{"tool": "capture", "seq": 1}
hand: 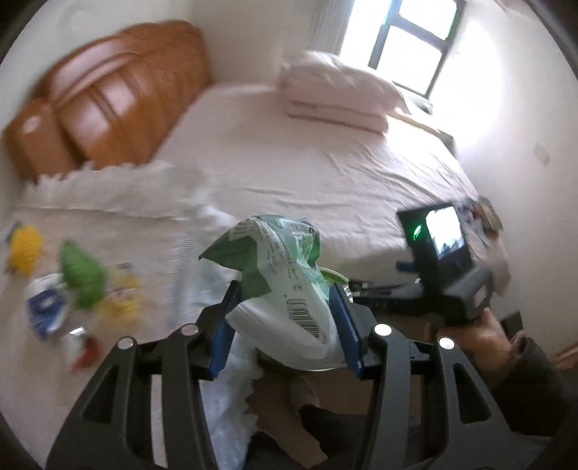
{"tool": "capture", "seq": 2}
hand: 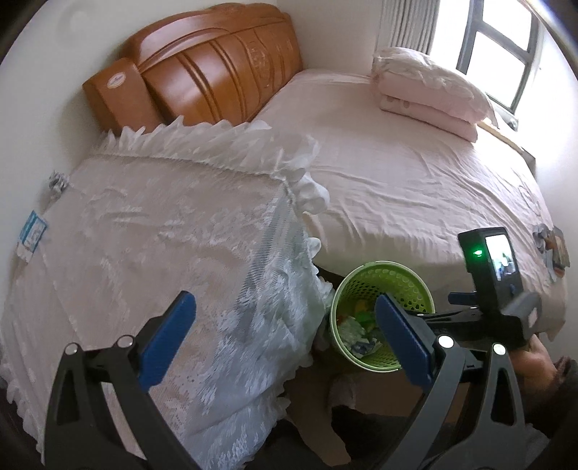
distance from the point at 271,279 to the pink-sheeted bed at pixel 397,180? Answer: 65.6cm.
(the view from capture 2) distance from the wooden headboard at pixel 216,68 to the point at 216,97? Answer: 12.4cm.
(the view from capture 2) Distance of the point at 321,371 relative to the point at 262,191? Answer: 88.9cm.
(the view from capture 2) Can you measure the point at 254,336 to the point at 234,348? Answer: 5.8cm.
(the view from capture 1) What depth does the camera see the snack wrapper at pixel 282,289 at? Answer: 10.2cm.
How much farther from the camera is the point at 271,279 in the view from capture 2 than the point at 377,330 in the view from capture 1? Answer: 19.5cm.
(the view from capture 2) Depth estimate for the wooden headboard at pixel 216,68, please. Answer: 61.5cm.
